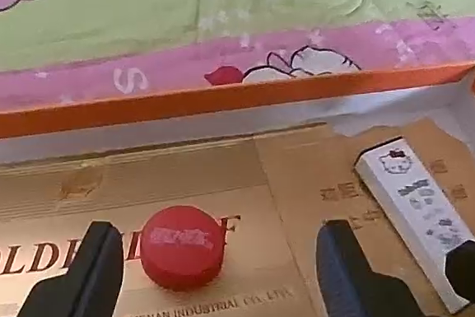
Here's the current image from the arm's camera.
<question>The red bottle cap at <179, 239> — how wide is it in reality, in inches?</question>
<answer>Maybe 1.1 in.</answer>
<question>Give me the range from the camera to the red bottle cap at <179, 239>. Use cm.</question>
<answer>Its depth is about 17.1 cm.</answer>
